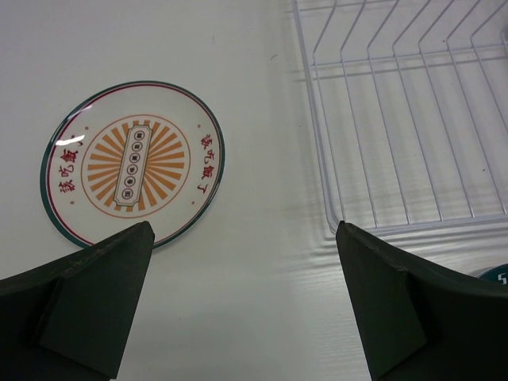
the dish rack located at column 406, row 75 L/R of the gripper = right
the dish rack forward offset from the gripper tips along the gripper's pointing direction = 26.0 centimetres
